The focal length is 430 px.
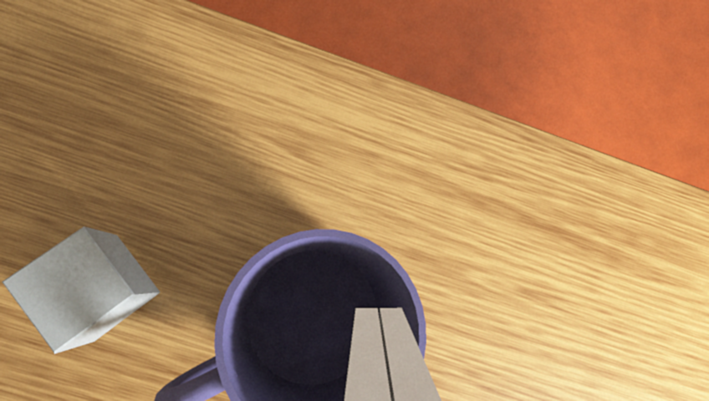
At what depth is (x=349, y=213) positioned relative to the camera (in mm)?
272

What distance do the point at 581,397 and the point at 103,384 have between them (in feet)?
0.94

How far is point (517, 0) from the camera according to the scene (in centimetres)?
109.2

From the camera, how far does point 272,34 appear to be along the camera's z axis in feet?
0.94

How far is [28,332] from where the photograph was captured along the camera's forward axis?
0.23m

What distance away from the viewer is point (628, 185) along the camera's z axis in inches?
12.00

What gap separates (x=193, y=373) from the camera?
0.693ft

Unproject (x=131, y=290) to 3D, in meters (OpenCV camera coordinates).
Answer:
(-0.108, 0.044, 0.208)

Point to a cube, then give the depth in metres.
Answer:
(80, 288), 0.204 metres

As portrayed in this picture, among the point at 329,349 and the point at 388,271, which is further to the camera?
the point at 329,349

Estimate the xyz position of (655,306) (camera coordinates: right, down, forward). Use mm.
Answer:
(205, 72, 291)

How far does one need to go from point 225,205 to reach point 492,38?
990mm

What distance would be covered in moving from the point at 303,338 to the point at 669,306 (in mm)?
248

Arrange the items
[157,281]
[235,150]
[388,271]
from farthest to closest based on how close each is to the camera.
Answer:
[235,150] → [157,281] → [388,271]

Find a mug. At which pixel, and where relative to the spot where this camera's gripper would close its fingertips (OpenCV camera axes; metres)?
[298,320], offset (-0.041, 0.031, 0.117)

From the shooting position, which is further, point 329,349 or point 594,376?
point 594,376

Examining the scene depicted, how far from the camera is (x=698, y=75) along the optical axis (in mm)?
1130

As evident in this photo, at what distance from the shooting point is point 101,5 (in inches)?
10.80

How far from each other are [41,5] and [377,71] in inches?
8.53
